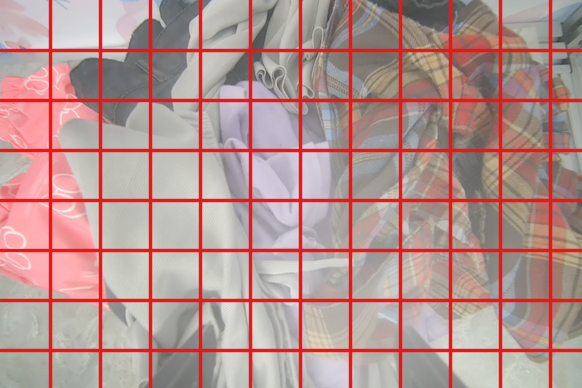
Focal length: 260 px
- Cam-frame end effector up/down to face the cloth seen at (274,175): up
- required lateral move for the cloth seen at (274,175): left
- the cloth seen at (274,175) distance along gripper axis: 8.2 centimeters
